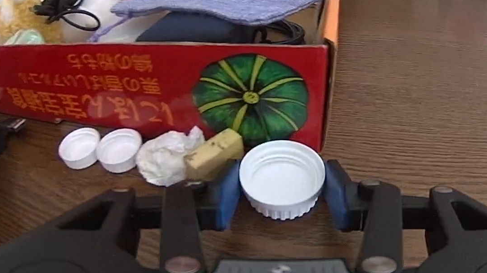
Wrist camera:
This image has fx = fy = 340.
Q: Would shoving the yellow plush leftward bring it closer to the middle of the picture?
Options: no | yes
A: no
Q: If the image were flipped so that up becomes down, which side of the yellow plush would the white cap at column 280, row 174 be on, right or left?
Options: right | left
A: right
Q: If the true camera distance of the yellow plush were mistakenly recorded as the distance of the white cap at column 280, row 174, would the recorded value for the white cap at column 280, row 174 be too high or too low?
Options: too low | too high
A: too high
